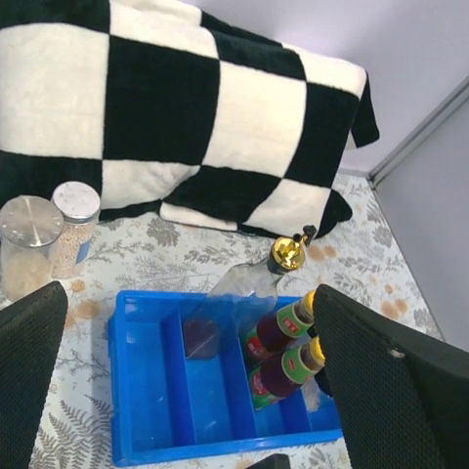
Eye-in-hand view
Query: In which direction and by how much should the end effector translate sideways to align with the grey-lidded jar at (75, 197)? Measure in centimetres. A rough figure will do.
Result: 15 centimetres to the left, approximately.
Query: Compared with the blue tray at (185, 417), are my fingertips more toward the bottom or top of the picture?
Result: The fingertips are nearer the top of the picture than the blue tray at (185, 417).
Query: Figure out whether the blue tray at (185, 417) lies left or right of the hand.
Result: Confirmed: left.
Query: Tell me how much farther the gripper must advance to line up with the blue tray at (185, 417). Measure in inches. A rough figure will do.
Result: About 3 inches along the axis.
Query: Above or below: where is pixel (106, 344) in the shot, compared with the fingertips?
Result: In the shot, pixel (106, 344) is below the fingertips.
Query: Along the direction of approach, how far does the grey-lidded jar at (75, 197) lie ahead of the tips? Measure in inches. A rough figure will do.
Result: Looks like 11 inches.
